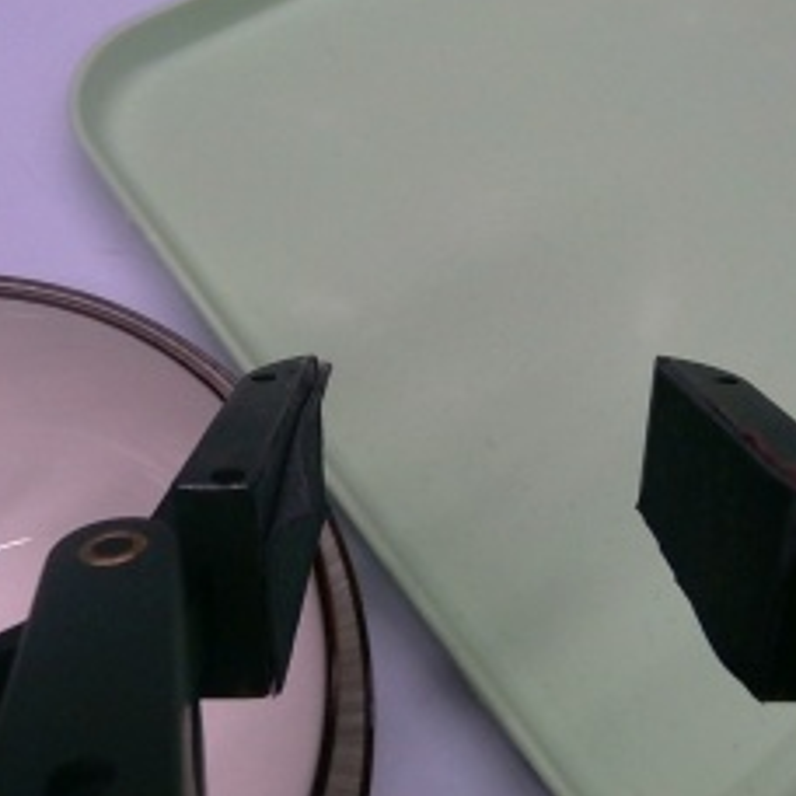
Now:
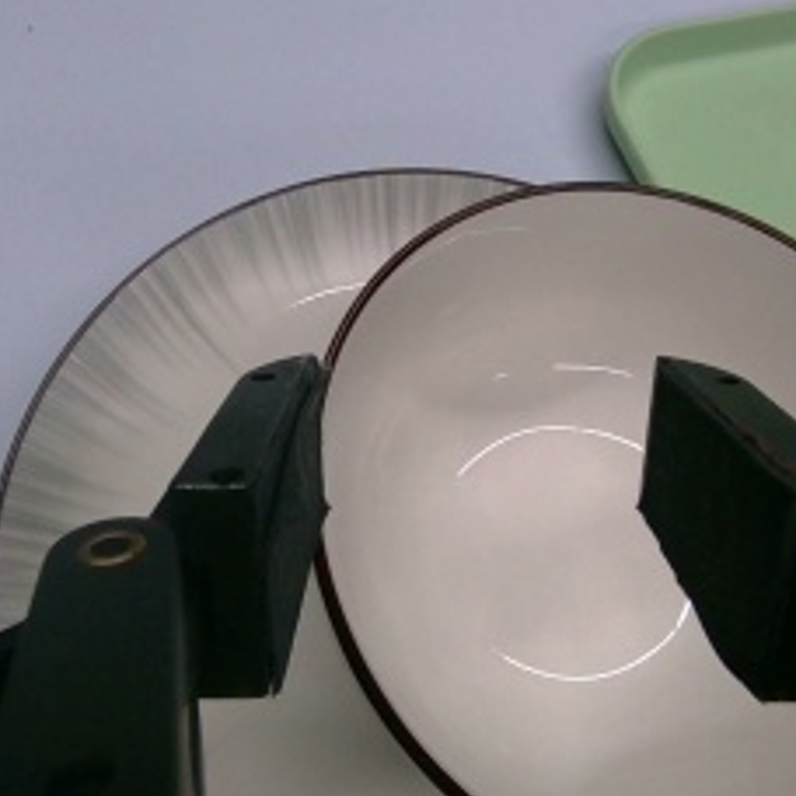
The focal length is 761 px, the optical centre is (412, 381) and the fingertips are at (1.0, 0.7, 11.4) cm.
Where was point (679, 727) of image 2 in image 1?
out of view
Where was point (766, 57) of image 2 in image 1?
[276, 18]
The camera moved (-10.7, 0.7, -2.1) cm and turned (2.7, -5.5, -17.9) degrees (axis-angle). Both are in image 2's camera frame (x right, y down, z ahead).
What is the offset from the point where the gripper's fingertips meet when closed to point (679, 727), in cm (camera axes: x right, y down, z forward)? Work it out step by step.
In image 1: out of view, so can't triangulate
Depth by eye ≈ 15.9 cm
Right of the camera = (x - centre x) * depth / focal length = (679 - 412) * 15.9 / 761 = 5.6 cm
Down from the camera = (y - centre y) * depth / focal length = (727 - 381) * 15.9 / 761 = 7.2 cm
From the fingertips = (right, down, depth) - fingertips = (5.6, 7.2, 15.9) - (1.0, 0.7, 11.4) = (4.6, 6.5, 4.5) cm
Between the fingers? no
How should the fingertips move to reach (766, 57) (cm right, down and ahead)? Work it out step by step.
In image 1: (276, 18)
Lens distortion: small
With the camera's turn undone = (276, 18) rotated by (-2.7, 5.5, 17.9) degrees = (460, 50)
Shift in x = 460 - 766 = -306 px
Pixels from centre = 460 - 412 = 48 px
Depth = (focal length * move right - pixels from centre * move ahead) / shift = (761 * (-10.7) - 48 * (-2.1)) / (-306) = (-8142.7 - (-100.8)) / (-306) = -8041.9 / (-306) = 26.3 cm
Right of the camera ≈ 12.4 cm
Down from the camera ≈ -11.3 cm
From the fingertips = (right, down, depth) - fingertips = (12.4, -11.3, 26.3) - (1.0, 0.7, 11.4) = (11.4, -12.0, 14.9) cm
Between the fingers? no
